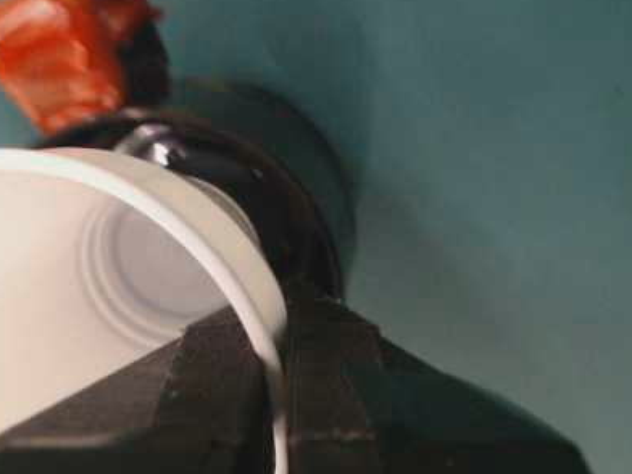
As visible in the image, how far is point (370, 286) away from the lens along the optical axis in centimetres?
25.4

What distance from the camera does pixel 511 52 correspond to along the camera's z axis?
238mm

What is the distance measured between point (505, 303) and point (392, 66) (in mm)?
65

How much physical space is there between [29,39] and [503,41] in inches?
4.34

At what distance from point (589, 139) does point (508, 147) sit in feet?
0.06

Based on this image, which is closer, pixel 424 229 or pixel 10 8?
pixel 10 8

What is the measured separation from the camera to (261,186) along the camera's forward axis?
7.37 inches

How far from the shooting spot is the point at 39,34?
18.0 centimetres

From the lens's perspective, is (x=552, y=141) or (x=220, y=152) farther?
(x=552, y=141)

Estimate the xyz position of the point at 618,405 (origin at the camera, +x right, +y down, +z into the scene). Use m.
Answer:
(0.078, 0.043, 0.255)

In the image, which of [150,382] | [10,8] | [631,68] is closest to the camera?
[150,382]

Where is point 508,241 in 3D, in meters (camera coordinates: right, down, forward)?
(0.047, 0.001, 0.248)

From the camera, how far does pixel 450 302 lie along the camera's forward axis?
0.25 metres

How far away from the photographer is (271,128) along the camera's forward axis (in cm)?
20.7

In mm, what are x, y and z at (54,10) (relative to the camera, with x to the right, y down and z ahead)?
(-45, -39, 179)

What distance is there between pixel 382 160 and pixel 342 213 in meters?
0.03

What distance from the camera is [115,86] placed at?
0.603 feet

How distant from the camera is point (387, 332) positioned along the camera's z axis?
0.26 m

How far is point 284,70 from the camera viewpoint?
24.4cm

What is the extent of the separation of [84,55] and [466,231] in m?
0.11

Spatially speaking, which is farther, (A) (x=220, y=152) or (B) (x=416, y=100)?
(B) (x=416, y=100)

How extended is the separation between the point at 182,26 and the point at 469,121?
0.07 meters

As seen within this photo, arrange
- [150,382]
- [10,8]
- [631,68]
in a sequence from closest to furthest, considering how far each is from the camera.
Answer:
[150,382], [10,8], [631,68]
